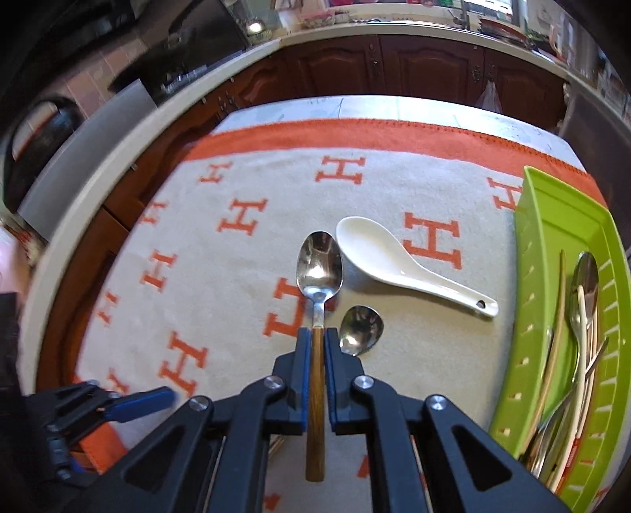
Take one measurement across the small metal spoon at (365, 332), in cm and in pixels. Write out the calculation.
Real size ≈ 2.5 cm
Edge pixels: (341, 324), (379, 338)
Apparent size = √((379 - 341)² + (338 - 324)²) = 40 px
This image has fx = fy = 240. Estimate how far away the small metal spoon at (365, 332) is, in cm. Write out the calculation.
Distance from the camera = focal length × real size / apparent size = 240 × 2.5 / 40 = 15.0 cm
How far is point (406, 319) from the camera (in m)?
0.146
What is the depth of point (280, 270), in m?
0.185
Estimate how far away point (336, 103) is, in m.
0.318
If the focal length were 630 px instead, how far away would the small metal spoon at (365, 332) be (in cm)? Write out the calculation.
Distance from the camera = focal length × real size / apparent size = 630 × 2.5 / 40 = 39.4 cm
